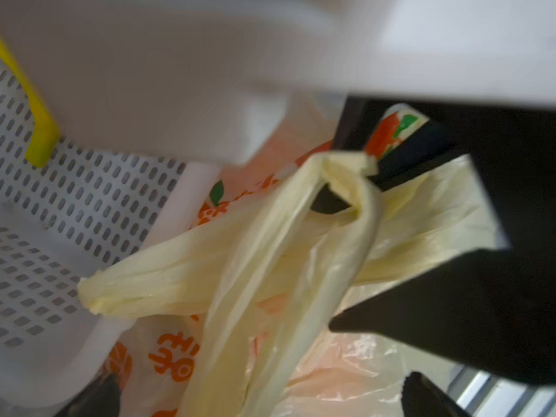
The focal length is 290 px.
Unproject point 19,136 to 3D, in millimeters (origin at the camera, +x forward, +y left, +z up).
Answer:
(250, 230, 60)

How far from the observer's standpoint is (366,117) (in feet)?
0.323

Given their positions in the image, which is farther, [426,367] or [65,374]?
[426,367]

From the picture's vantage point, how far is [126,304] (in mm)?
133

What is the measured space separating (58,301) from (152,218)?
8.9cm

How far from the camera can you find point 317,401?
170 mm

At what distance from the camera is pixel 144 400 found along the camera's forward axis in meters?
0.148

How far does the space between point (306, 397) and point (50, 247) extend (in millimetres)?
236

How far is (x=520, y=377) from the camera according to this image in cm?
5.0

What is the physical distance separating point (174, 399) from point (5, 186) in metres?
0.240

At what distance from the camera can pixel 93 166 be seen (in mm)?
250

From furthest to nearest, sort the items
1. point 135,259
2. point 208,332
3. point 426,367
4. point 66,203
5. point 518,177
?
point 66,203 > point 426,367 > point 135,259 > point 208,332 > point 518,177

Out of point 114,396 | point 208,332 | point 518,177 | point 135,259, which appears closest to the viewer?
point 518,177

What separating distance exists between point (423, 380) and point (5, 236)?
299 mm

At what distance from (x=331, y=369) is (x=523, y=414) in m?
0.207

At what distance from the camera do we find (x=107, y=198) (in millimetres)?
249

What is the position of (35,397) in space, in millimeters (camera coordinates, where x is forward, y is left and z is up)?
(142, 127, -93)

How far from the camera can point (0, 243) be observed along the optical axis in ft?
0.708

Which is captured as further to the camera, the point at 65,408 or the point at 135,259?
the point at 135,259

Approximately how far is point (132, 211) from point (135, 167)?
3.6 centimetres

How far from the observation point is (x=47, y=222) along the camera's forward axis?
0.246 metres

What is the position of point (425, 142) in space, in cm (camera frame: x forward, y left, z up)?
(12.1, -5.8, 2.4)

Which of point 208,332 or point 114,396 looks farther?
point 208,332
